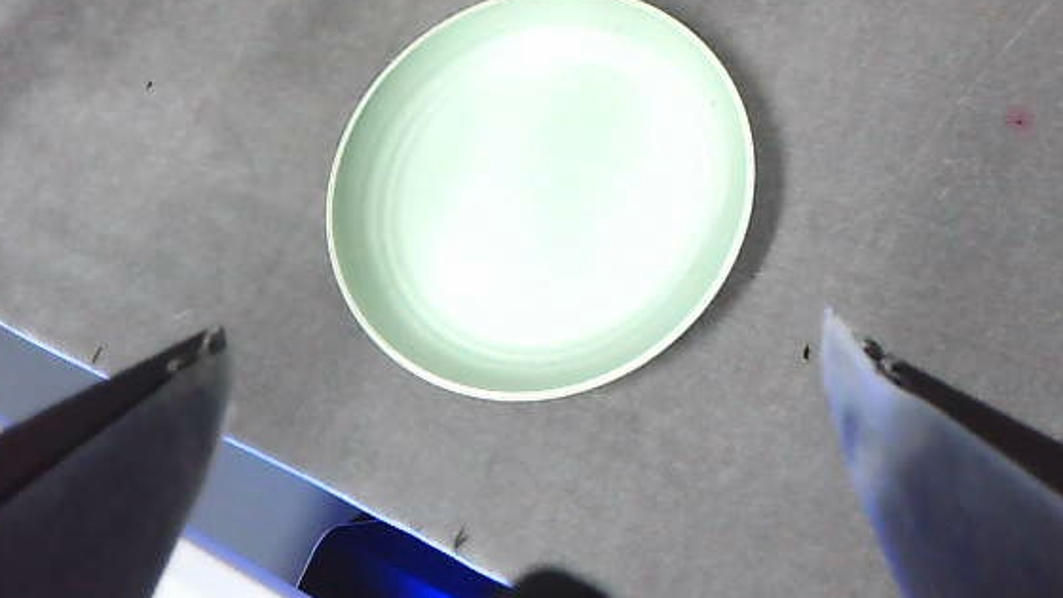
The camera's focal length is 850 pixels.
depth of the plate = 40.6 cm
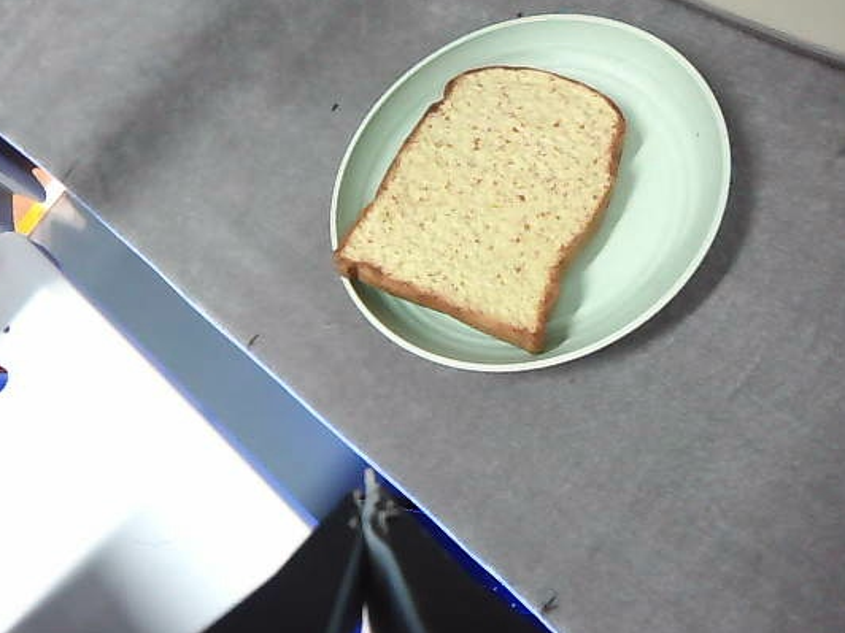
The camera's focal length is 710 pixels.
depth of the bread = 35.9 cm
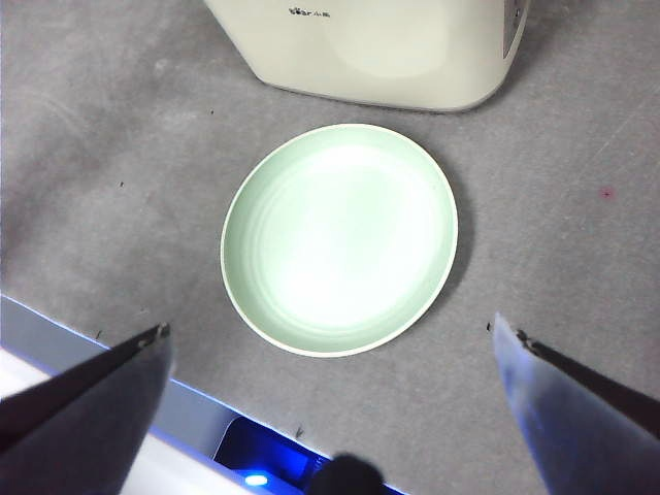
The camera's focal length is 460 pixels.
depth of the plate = 39.6 cm
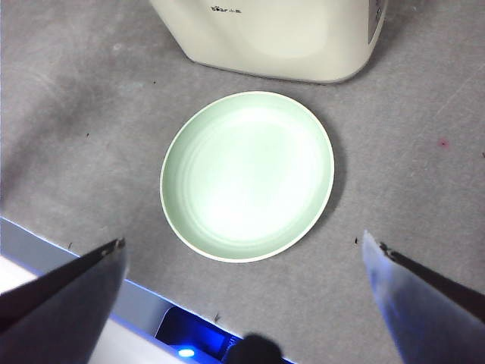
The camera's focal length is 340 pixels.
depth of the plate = 39.4 cm
